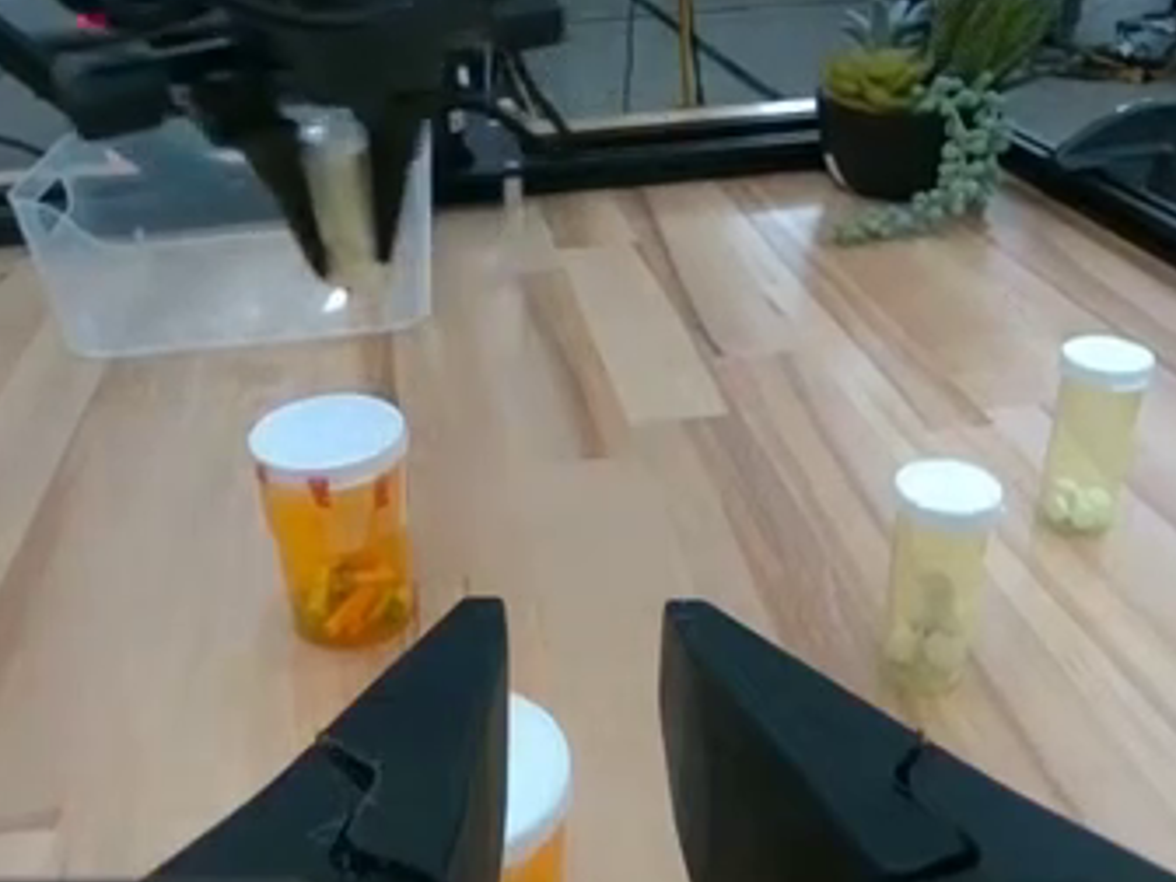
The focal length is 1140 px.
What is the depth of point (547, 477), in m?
0.428
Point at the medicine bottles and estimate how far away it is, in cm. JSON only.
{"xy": [337, 523], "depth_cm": 32.0}
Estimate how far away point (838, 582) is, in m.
0.363
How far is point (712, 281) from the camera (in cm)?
58.1
